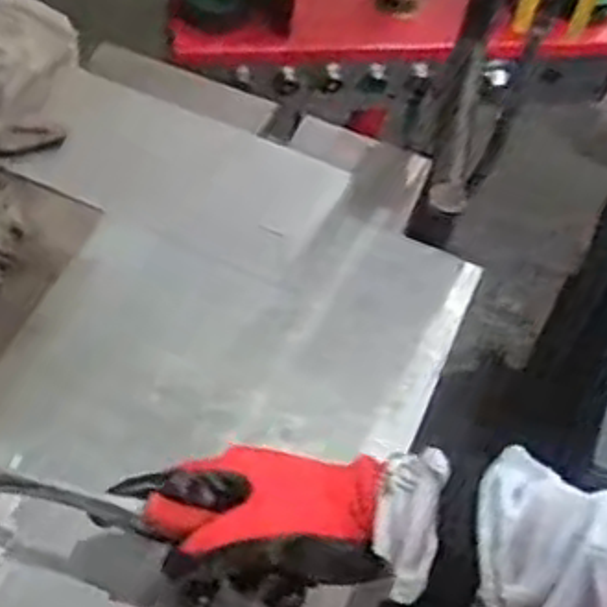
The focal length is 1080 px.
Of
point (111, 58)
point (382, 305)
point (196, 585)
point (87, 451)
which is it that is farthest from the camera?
point (111, 58)

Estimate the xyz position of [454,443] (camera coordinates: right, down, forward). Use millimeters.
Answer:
(219, 204, 1641)

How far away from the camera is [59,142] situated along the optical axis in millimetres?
793

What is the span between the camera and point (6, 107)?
78.3 centimetres

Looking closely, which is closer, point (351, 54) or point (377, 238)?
point (377, 238)

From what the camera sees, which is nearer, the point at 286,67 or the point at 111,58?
the point at 111,58

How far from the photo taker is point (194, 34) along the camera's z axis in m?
1.269

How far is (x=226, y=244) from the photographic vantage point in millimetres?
781

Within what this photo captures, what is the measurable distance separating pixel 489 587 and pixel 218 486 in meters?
0.140

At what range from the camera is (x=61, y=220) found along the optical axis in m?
0.765

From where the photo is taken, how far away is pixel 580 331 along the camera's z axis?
1709mm

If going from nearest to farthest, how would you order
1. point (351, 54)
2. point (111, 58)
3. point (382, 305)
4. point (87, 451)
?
point (87, 451)
point (382, 305)
point (111, 58)
point (351, 54)

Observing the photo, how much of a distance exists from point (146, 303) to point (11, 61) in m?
0.234

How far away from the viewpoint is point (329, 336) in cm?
75.7

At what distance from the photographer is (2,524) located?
61.6 cm

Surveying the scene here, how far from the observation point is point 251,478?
0.557m

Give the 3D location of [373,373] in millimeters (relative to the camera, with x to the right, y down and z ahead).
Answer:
(46, 46, 741)

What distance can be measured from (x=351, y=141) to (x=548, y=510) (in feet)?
1.304

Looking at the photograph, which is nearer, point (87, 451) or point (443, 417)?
point (87, 451)

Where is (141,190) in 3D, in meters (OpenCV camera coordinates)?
(-0.121, -0.084, 0.791)

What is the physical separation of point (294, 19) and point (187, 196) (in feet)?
1.765

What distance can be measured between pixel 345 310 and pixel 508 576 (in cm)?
28.5

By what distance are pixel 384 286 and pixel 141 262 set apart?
17.5cm
